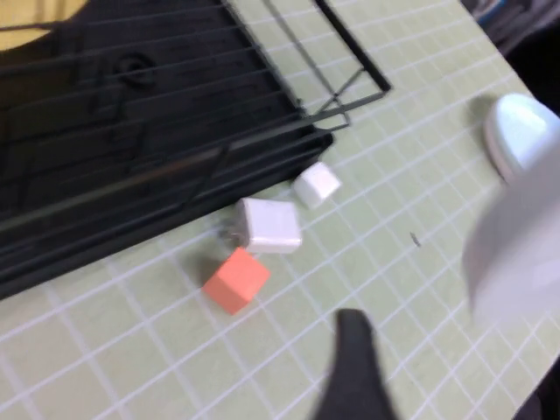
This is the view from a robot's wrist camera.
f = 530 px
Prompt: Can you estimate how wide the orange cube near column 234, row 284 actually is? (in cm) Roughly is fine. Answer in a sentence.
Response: Width-wise, the orange cube near column 234, row 284 comes in at 5 cm.

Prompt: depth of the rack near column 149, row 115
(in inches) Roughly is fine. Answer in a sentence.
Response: The range from the camera to the rack near column 149, row 115 is 20 in.

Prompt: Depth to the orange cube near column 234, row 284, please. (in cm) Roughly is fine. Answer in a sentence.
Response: The camera sees the orange cube near column 234, row 284 at a depth of 43 cm.

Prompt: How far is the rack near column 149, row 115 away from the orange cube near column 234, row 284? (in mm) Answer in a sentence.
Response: The direct distance between the rack near column 149, row 115 and the orange cube near column 234, row 284 works out to 188 mm.

